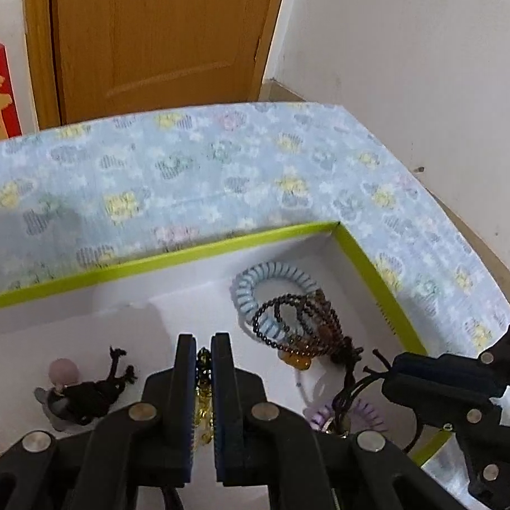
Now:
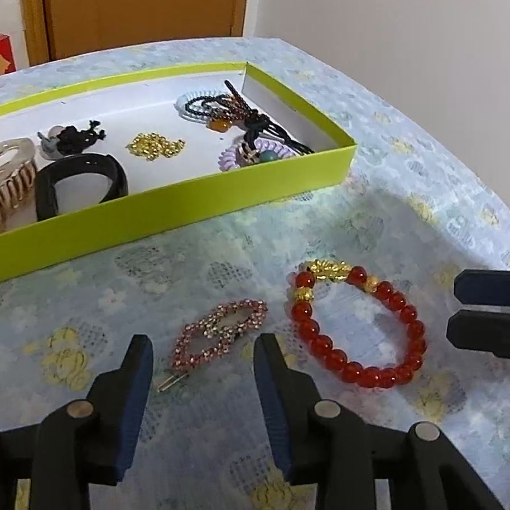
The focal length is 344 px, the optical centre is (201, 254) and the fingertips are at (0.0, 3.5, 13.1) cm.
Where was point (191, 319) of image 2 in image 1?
out of view
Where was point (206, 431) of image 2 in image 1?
out of view
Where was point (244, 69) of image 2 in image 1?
[330, 231]
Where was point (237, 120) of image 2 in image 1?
[322, 353]
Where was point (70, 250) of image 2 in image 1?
out of view
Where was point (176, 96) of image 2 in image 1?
[231, 275]
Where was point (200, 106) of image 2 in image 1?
[272, 319]
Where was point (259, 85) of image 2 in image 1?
[345, 259]
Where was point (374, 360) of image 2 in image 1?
out of view
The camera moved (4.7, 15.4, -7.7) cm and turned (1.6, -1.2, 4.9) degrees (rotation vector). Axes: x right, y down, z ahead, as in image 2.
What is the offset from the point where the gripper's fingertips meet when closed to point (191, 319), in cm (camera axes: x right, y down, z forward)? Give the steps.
Match in image 1: out of view, so can't triangulate
Depth ≈ 15.3 cm
Right of the camera = (x − centre x) × depth ÷ focal length = (191 − 201) × 15.3 ÷ 344 = -0.4 cm
Down from the camera = (y − centre y) × depth ÷ focal length = (319 − 254) × 15.3 ÷ 344 = 2.9 cm
From the fingertips = (right, down, depth) − fingertips = (-0.4, 2.9, 15.3) − (0.0, 3.5, 13.1) = (-0.4, -0.6, 2.2) cm
Is that point where the fingertips would close? no
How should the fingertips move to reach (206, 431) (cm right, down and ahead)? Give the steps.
Match in image 1: out of view, so can't triangulate
Depth ≈ 12.1 cm
Right of the camera ≈ 0.2 cm
Down from the camera ≈ 6.9 cm
From the fingertips = (right, down, depth) − fingertips = (0.2, 6.9, 12.1) − (0.0, 3.5, 13.1) = (0.2, 3.4, -1.0) cm
Is that point where the fingertips would close? no
